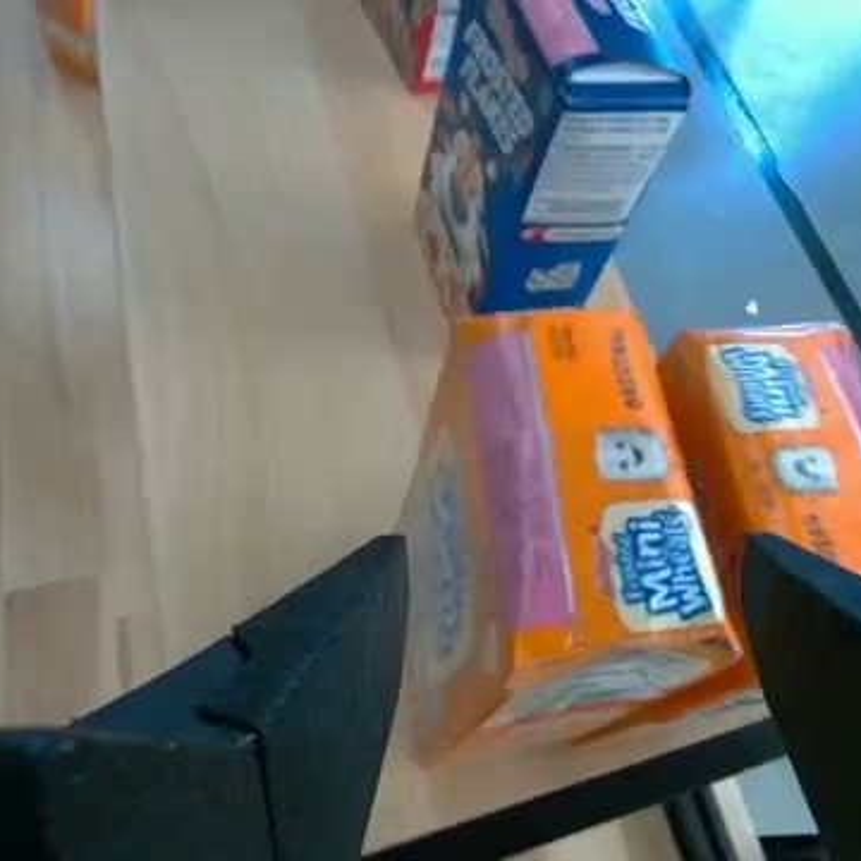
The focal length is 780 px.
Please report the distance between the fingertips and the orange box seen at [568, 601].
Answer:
1.9 cm
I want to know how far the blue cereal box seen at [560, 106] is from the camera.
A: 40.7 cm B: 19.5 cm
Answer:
B
